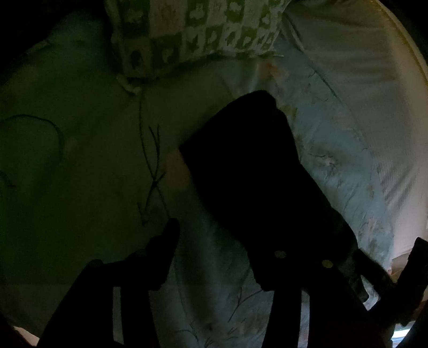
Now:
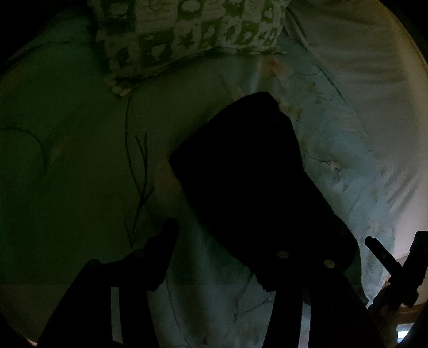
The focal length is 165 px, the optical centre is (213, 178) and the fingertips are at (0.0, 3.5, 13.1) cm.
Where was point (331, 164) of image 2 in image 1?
[325, 159]
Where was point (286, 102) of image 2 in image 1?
[282, 101]
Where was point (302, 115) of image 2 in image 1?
[298, 114]
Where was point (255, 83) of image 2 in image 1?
[253, 84]
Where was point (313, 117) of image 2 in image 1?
[309, 116]
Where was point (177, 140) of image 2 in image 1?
[186, 133]
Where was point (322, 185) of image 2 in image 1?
[317, 179]
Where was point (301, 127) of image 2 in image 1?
[297, 124]
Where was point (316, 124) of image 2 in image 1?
[311, 122]
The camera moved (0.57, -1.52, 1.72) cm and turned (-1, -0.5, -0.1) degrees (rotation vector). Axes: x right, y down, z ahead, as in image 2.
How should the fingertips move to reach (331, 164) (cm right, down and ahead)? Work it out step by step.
Match in image 1: (325, 159)
Lens distortion: too large to triangulate
Estimated depth ≈ 25.6 cm
Right of the camera ≈ 22.5 cm
Down from the camera ≈ -2.7 cm
From the fingertips = (right, down, depth) − fingertips = (22.5, -2.7, 25.6) − (0.0, 3.5, 13.1) = (22.5, -6.2, 12.5) cm
Would the fingertips close on that exact spot? no
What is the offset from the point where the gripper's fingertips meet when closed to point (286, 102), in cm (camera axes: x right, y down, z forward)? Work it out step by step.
Match in image 1: (282, 101)
Lens distortion: too large to triangulate
Estimated depth ≈ 23.3 cm
Right of the camera ≈ 12.2 cm
Down from the camera ≈ -12.6 cm
From the fingertips = (right, down, depth) − fingertips = (12.2, -12.6, 23.3) − (0.0, 3.5, 13.1) = (12.2, -16.1, 10.2) cm
Would the fingertips close on that exact spot? no
